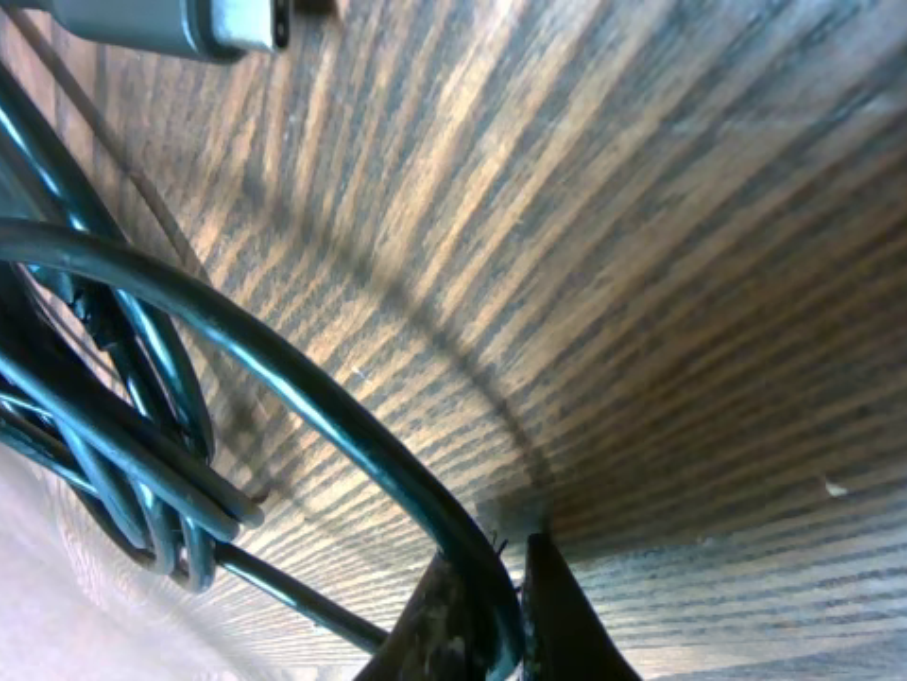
In the wrist view, the vertical jog that puts the tool tip in line with the wider connector is 2.9 inches up.
In this image, the wider connector sits on the gripper's left.
